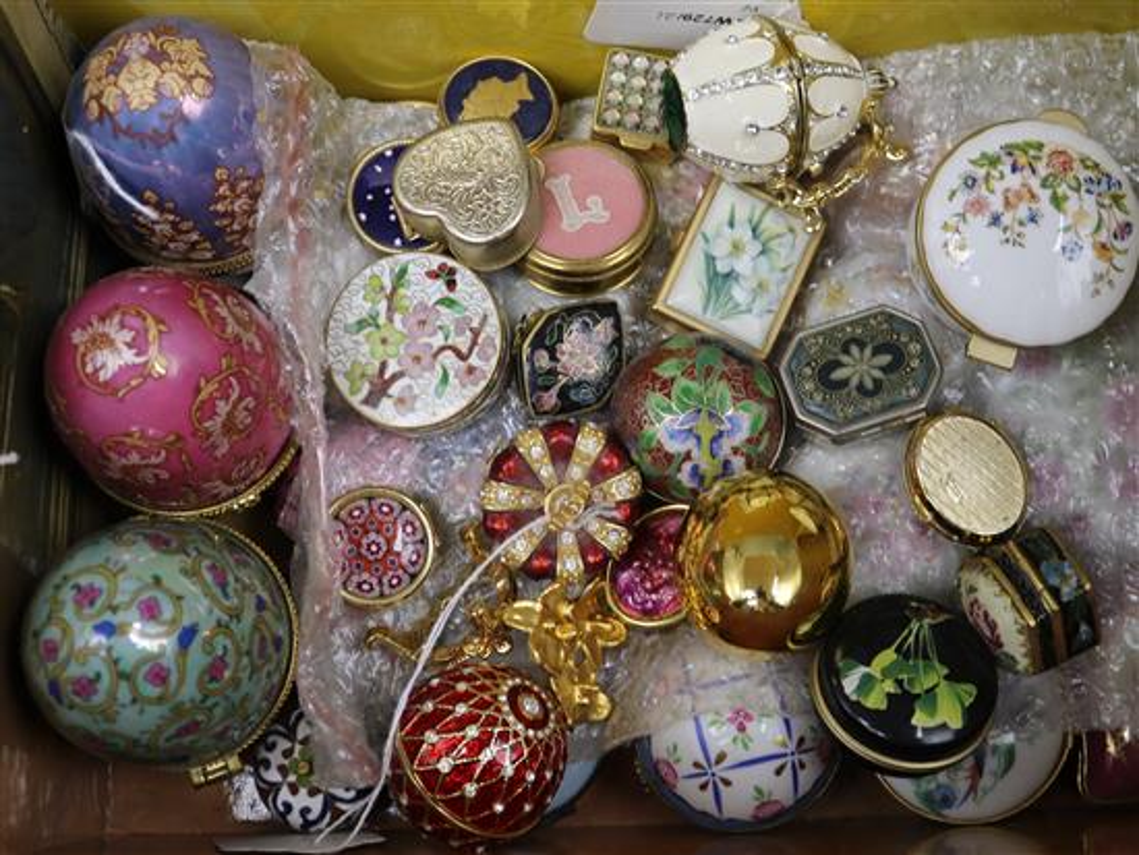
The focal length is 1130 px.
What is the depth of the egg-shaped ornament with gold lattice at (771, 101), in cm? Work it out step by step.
Edges: (672, 146), (904, 146)
Real size ≈ 7.0 cm
Size in the image = 904 - 672 = 232 px
Depth = focal length * real size / size in the image = 1130 * 7.0 / 232 = 34.1 cm
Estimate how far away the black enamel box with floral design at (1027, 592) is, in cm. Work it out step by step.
Edges: (991, 545), (1055, 668)
Real size ≈ 4.0 cm
Size in the image = sqrt((1055 - 991)^2 + (668 - 545)^2) = 139 px
Depth = focal length * real size / size in the image = 1130 * 4.0 / 139 = 32.5 cm
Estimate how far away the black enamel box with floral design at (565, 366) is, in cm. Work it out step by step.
Edges: (572, 303), (572, 415)
Real size ≈ 3.6 cm
Size in the image = 415 - 303 = 112 px
Depth = focal length * real size / size in the image = 1130 * 3.6 / 112 = 36.3 cm
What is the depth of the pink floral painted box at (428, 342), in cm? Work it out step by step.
Edges: (324, 340), (509, 340)
Real size ≈ 5.9 cm
Size in the image = 509 - 324 = 185 px
Depth = focal length * real size / size in the image = 1130 * 5.9 / 185 = 36.0 cm
